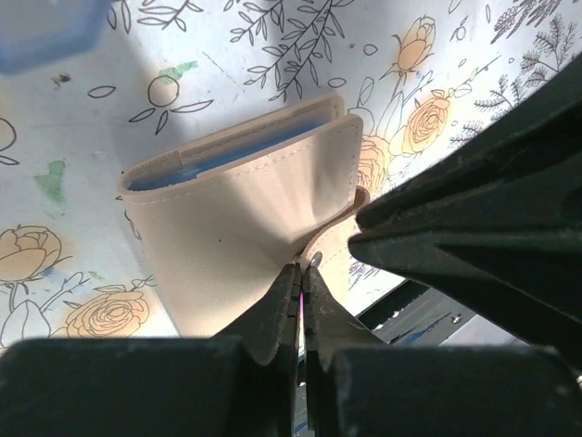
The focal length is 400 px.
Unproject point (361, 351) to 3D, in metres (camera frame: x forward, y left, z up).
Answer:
(0.033, -0.006, -0.011)

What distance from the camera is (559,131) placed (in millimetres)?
84

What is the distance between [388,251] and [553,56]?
0.162 meters

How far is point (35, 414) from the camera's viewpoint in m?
0.031

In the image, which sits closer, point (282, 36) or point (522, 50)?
point (282, 36)

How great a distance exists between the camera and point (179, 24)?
0.097 meters

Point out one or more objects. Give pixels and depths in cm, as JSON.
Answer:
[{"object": "card holder", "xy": [235, 210], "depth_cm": 12.1}]

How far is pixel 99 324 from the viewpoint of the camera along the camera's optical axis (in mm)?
138

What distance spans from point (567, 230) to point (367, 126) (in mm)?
94

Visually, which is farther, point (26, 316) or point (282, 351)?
point (26, 316)

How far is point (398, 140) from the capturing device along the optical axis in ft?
0.551

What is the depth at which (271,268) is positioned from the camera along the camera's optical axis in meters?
0.145

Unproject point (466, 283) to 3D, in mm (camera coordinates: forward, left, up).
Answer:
(112, -51, -19)

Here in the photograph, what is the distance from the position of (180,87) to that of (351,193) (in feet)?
0.234

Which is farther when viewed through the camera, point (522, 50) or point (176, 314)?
point (522, 50)

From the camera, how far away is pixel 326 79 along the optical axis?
12.9 cm

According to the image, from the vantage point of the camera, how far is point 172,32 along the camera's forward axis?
0.318 ft
